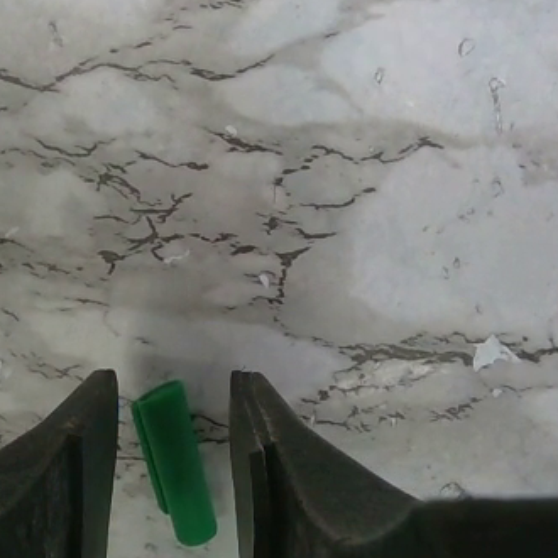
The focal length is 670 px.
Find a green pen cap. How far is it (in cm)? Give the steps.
Pixel: (161, 411)
Edges: (155, 389), (193, 545)
Size in the image = √((193 − 155)² + (545 − 389)²) = 161 px
Real size ≈ 4.1 cm
Distance from the camera = focal length × real size / size in the image = 670 × 4.1 / 161 = 17.1 cm
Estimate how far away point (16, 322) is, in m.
0.164
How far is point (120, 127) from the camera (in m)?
0.151
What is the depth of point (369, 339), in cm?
15.9
